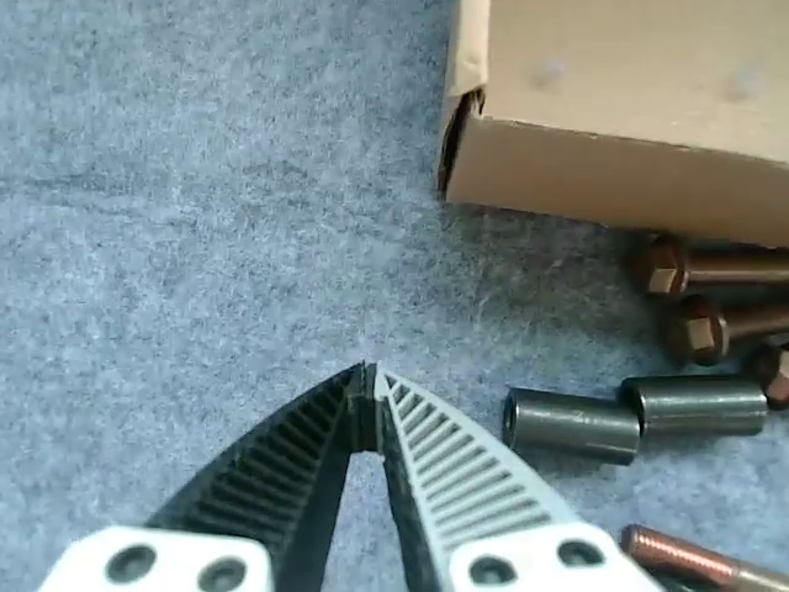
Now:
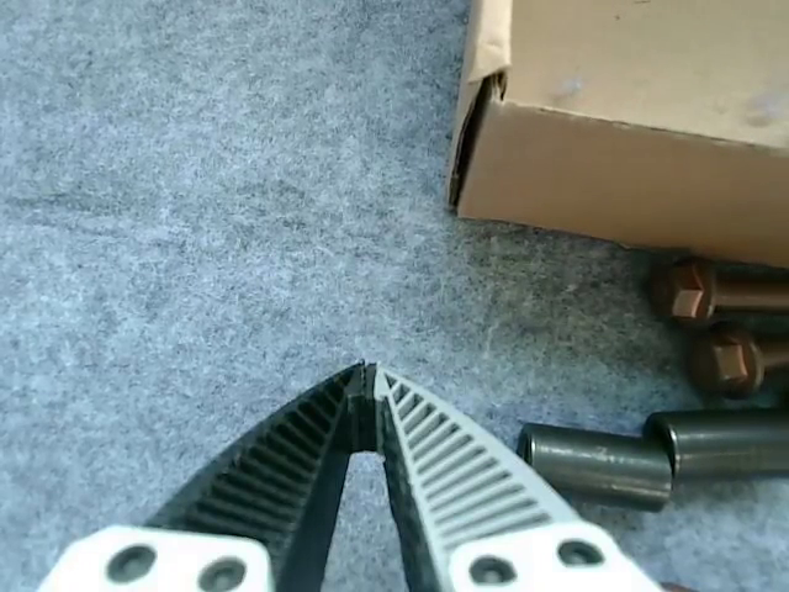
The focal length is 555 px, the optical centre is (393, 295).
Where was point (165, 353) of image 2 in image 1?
[184, 326]
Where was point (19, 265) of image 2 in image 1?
[42, 245]
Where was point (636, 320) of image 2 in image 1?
[616, 292]
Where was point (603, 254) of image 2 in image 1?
[588, 230]
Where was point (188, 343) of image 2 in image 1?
[204, 317]
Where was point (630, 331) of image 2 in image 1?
[610, 302]
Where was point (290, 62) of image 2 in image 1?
[290, 40]
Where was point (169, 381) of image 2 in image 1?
[189, 352]
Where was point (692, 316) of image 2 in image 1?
[666, 292]
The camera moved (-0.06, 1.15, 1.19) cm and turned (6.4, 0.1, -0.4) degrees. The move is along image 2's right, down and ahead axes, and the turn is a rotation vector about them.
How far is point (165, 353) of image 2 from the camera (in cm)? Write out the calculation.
In image 1: (184, 326)
Lens distortion: small
With the camera's turn undone = (184, 326) rotated by (-6.4, -0.1, 0.4) degrees = (180, 387)
Shift in y = 387 - 353 = 34 px
Pixels from centre = 387 - 295 = 92 px
Depth = (focal length * move down - pixels from centre * move ahead) / shift = (555 * 1.15 - 92 * 1.19) / 34 = (638.25 - 109.48) / 34 = 528.77 / 34 = 15.6 cm
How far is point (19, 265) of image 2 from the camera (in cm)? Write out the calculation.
In image 1: (42, 245)
Lens distortion: small
With the camera's turn undone = (42, 245) rotated by (-6.4, -0.1, 0.4) degrees = (42, 305)
Shift in y = 305 - 265 = 40 px
Pixels from centre = 305 - 295 = 10 px
Depth = (focal length * move down - pixels from centre * move ahead) / shift = (555 * 1.15 - 10 * 1.19) / 40 = (638.25 - 11.9) / 40 = 626.35 / 40 = 15.7 cm
